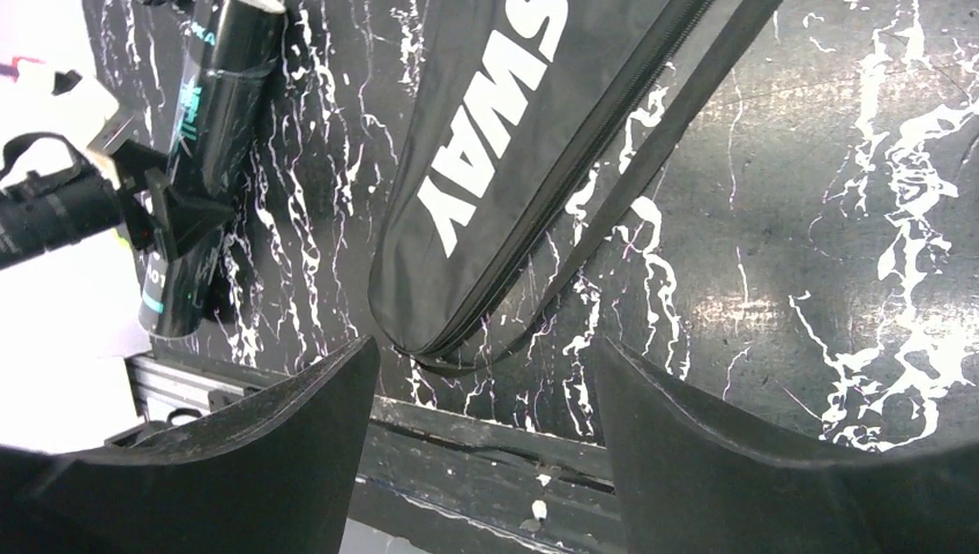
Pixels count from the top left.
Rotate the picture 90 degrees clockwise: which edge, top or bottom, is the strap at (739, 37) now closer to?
bottom
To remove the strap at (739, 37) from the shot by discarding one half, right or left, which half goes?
right
